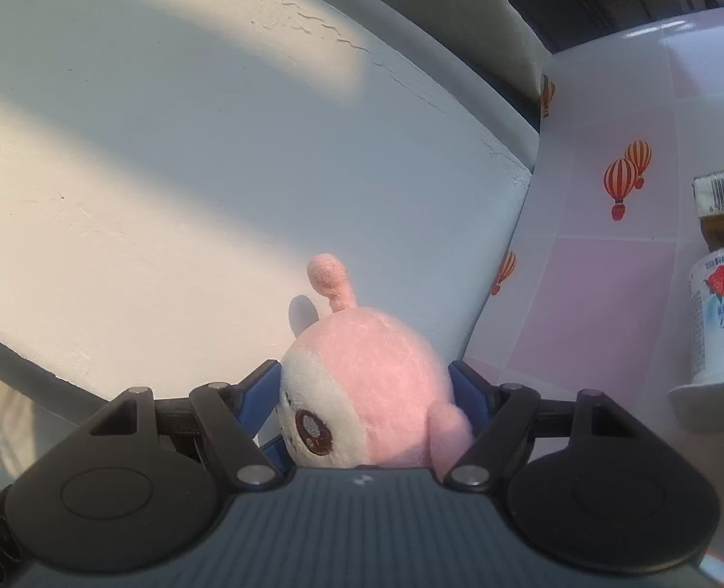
Depth of pixel x=657, y=164 from the viewer? Report lengths in mm. A rough figure will do.
roughly 162 millimetres
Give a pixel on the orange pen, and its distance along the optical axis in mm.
I can't see the orange pen here.
Where in the image can you see the pink checked table?
x=616, y=297
What's the camera depth reading for pixel x=331, y=341? Report lengths in mm. A rough figure will do.
roughly 120 millimetres
